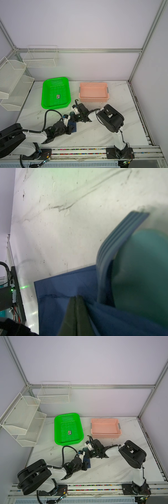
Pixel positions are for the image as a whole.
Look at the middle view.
Horizontally, the dark navy paper napkin at 58,288 is offset from the gripper to the left.
In camera coordinates, the dark navy paper napkin at 58,288 has a depth of 5.0 inches.
